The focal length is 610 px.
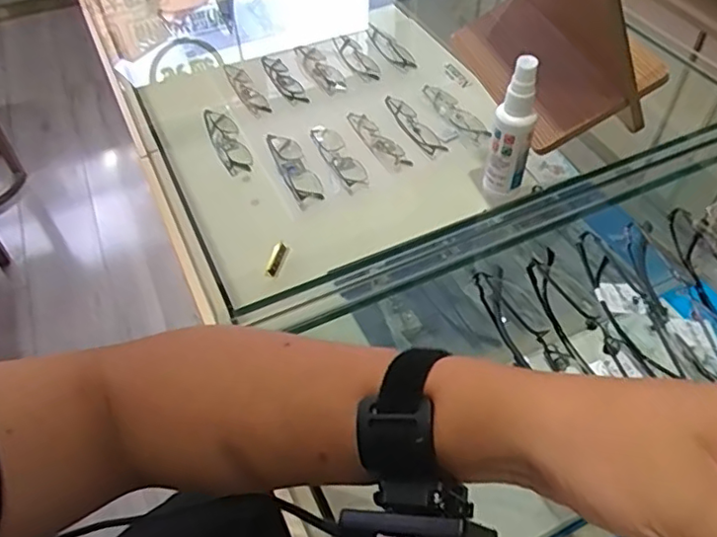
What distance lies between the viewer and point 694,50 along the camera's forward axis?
142.8 centimetres

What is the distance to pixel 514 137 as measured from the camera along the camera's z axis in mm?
452

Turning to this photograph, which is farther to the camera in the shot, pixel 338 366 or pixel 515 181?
pixel 515 181

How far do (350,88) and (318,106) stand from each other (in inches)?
2.60

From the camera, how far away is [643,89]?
1.656ft

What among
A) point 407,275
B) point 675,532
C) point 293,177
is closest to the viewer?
point 675,532

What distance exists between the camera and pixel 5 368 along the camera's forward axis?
32.7cm

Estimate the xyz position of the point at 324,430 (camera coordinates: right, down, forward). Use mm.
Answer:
(-16, 75, 284)

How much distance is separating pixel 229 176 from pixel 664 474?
0.72 metres

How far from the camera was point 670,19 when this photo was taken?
1425 mm

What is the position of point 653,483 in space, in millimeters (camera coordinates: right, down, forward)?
(100, 73, 207)

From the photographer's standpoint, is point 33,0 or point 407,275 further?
point 33,0

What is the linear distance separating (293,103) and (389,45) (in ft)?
0.64

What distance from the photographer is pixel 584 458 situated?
0.22 metres

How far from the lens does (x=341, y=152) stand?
0.85 m

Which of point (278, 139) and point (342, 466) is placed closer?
point (342, 466)

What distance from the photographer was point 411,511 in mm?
276

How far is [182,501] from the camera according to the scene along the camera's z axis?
67.9 centimetres

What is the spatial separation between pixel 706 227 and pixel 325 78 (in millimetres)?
659

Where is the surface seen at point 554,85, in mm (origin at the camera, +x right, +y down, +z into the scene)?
(185, -173, 577)

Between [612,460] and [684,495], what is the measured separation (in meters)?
0.02

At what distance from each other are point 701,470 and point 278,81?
896 mm

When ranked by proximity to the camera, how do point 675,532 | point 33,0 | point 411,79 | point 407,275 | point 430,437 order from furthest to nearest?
1. point 33,0
2. point 411,79
3. point 407,275
4. point 430,437
5. point 675,532
